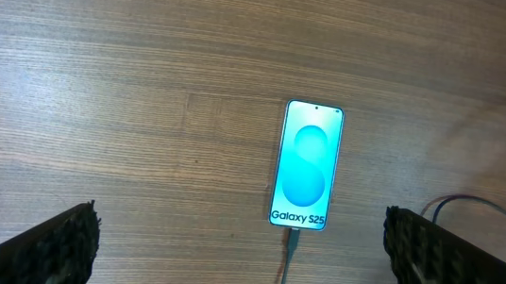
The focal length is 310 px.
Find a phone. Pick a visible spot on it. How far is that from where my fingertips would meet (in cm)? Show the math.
Where the fingertips would meet: pixel (243, 223), depth ~ 9.5 cm
Phone: pixel (310, 142), depth ~ 35.6 cm
Ahead = object depth - fingertip depth = 35.6 - 9.5 = 26.1 cm
Right of the fingertips ~ 7.4 cm
Down from the fingertips ~ -0.2 cm
Total distance = sqrt(ahead**2 + right**2 + down**2) = sqrt(26.1**2 + 7.4**2 + (-0.2)**2) = 27.1 cm
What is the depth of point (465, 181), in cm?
40.1
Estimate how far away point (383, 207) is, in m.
0.380
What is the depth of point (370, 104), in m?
0.378
